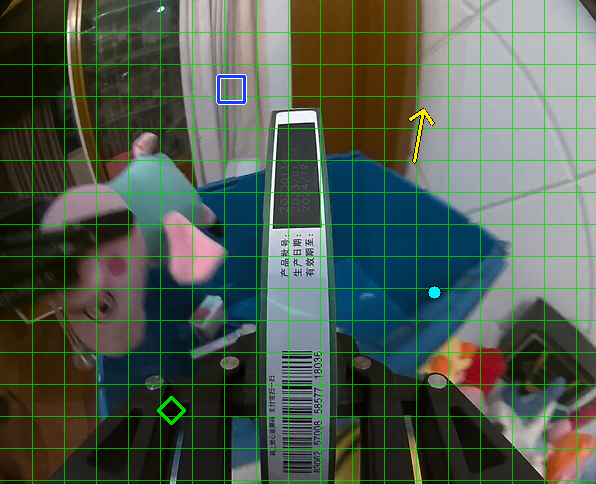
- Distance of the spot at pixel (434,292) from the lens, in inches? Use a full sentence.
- The spot at pixel (434,292) is at a depth of 18.2 in.
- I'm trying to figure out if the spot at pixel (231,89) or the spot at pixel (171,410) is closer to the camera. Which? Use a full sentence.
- From the camera's viewpoint, the closer of the spot at pixel (231,89) and the spot at pixel (171,410) is the spot at pixel (171,410).
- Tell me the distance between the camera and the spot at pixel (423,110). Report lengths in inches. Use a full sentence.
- The estimated depth of the spot at pixel (423,110) from the camera is 21.1 in.
